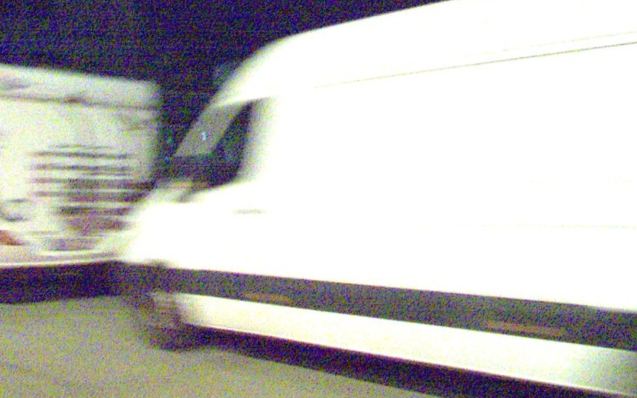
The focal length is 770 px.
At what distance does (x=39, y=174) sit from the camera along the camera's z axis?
28.7 ft

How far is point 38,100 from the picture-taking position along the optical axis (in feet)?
29.7

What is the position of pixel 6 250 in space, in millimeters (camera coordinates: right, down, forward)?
(-3488, 556, 8797)

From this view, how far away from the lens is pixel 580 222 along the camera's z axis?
13.2 ft

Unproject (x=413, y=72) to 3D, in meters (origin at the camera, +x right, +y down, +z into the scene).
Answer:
(0.62, -0.79, 4.91)

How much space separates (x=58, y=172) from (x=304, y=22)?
15.9 feet

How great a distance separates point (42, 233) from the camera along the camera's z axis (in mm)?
9128

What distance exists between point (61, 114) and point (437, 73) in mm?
5742

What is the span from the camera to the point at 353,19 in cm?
540

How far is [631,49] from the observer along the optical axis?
155 inches

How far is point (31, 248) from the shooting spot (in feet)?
29.4

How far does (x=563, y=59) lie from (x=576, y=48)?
98mm

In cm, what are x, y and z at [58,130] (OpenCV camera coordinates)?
(-307, -80, 921)

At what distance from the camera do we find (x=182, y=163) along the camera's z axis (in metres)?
6.22

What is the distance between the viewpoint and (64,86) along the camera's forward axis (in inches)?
366
